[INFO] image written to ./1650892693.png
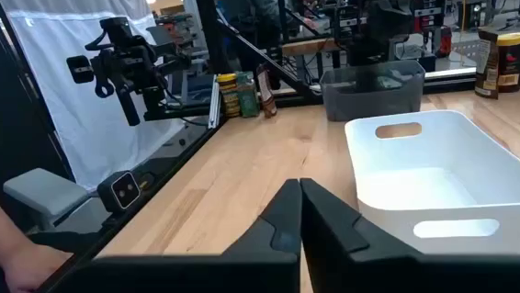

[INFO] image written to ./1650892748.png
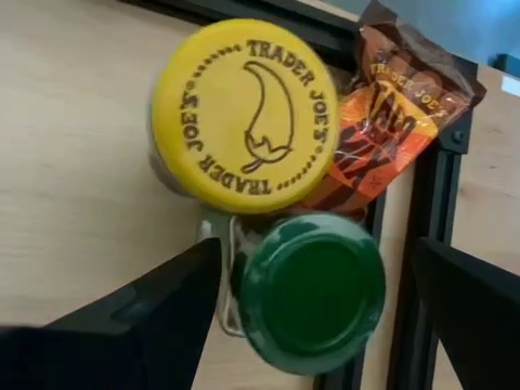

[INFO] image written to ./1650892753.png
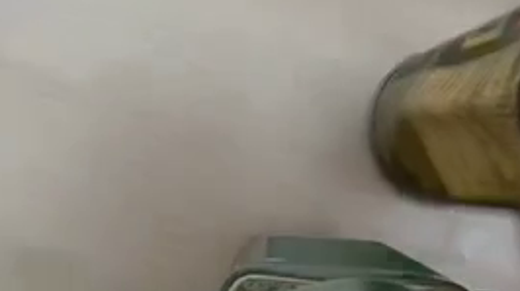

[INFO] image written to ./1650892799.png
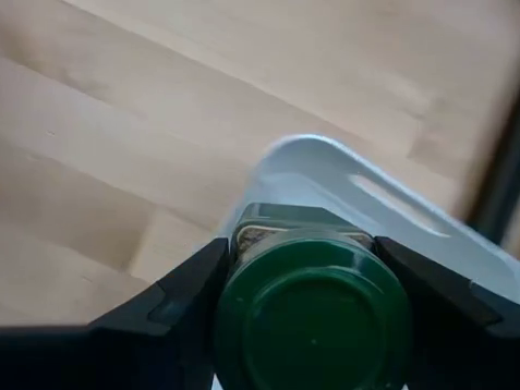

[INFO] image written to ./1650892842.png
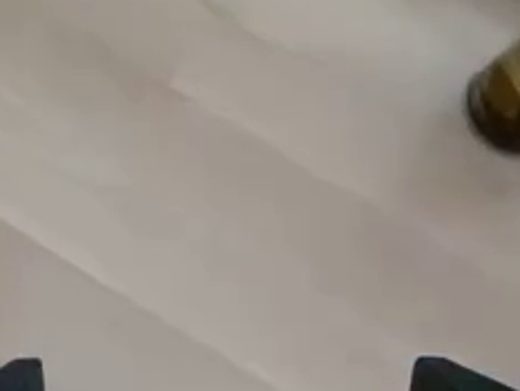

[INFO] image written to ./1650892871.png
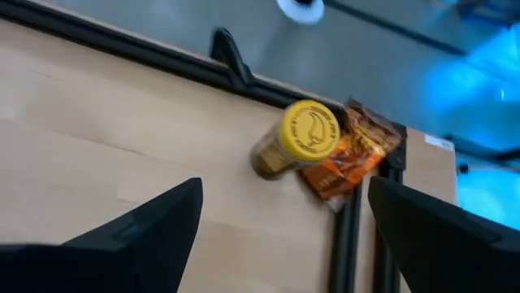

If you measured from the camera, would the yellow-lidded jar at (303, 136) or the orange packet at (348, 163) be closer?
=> It looks like the yellow-lidded jar is nearer.
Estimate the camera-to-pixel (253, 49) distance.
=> 137.4 cm, roughly.
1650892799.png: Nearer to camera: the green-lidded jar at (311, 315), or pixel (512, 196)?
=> Closer: the green-lidded jar at (311, 315)
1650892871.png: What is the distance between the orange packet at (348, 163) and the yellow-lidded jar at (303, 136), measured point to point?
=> It's about 11.2 cm.
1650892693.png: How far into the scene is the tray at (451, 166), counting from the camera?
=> 37.9 cm, roughly.
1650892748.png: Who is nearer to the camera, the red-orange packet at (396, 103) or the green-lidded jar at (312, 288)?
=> the green-lidded jar
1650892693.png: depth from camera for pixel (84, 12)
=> Roughly 247.4 cm from the viewpoint.
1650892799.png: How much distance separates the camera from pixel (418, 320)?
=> 7.9 cm, roughly.
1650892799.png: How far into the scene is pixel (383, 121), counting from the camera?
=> 23.1 cm.
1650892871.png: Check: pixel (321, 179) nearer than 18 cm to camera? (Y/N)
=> N
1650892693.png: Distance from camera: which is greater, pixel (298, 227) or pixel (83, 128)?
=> That's pixel (83, 128).
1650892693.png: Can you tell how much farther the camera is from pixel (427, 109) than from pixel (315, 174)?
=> 15.8 cm farther.
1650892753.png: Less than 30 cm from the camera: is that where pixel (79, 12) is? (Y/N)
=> Y
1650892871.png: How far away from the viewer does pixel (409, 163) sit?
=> 36.2 cm, roughly.
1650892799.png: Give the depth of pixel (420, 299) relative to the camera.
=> It's about 7.8 cm away.
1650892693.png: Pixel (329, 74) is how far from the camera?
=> About 64.0 cm.
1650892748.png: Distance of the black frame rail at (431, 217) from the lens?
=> The black frame rail at (431, 217) sits about 21.5 cm away.
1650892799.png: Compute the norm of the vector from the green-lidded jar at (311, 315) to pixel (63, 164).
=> Estimated: 20.6 cm.
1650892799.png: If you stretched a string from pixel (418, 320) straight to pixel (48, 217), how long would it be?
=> Straight line: 22.1 cm.
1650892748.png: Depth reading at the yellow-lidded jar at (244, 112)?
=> I'd say 8.9 cm.
